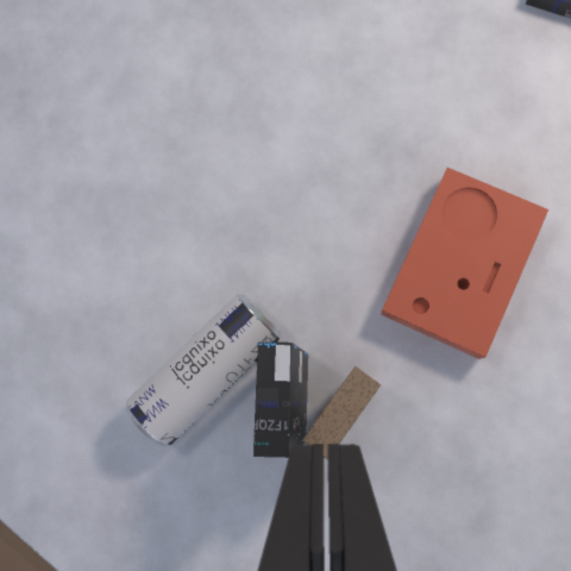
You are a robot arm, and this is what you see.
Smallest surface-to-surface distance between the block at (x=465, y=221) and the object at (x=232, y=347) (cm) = 8.8
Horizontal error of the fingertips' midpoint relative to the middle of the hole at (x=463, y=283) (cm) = 13.6
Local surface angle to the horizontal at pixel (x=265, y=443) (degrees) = 0
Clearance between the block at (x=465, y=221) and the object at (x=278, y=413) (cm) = 7.3
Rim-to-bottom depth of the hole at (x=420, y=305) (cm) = 0.7
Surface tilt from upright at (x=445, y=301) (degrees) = 90
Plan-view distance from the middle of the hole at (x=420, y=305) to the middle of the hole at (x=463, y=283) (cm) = 4.0
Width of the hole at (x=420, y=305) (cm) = 1.4
